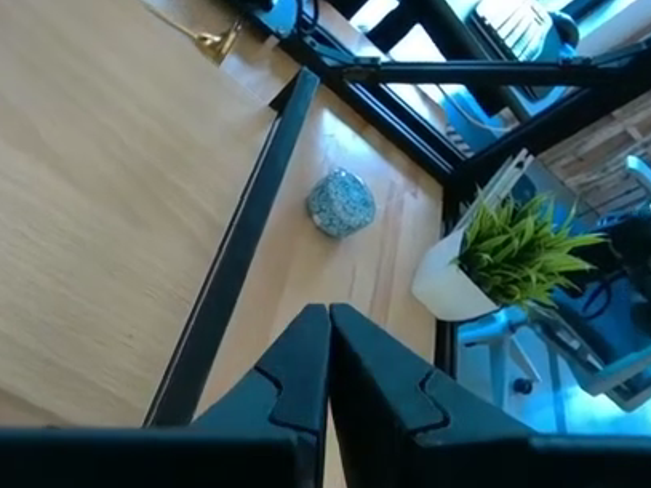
Facing the same way as the lens, would the plant be off to your right or left?
[A] right [B] left
Answer:
A
Which side of the blue-grey ball, right or left in the camera view, faces away from the plant?
[A] left [B] right
Answer:
A
